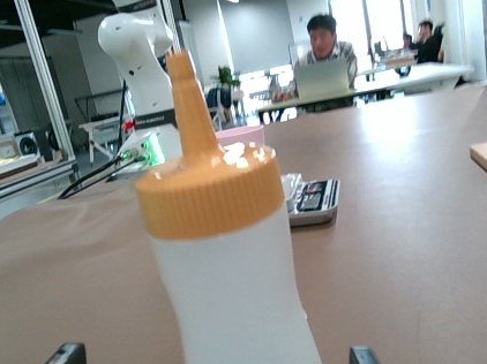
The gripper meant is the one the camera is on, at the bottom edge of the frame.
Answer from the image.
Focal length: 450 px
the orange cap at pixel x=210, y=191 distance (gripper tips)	2.6in
